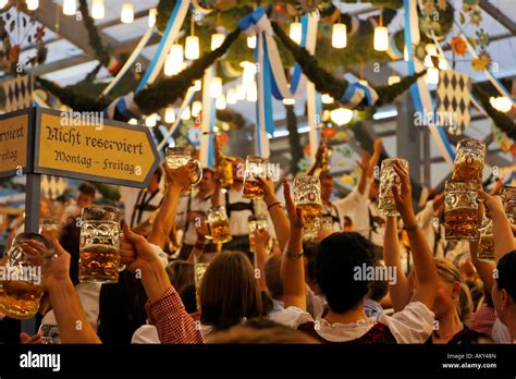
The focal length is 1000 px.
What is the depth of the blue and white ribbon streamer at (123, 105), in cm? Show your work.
Opposite edges: (105, 116), (137, 106)
Real size ~ 21.3 cm
Apparent size = sqrt((137 - 105)**2 + (116 - 106)**2) = 34 px
Depth = focal length * real size / apparent size = 1000 * 21.3 / 34 = 626.5 cm
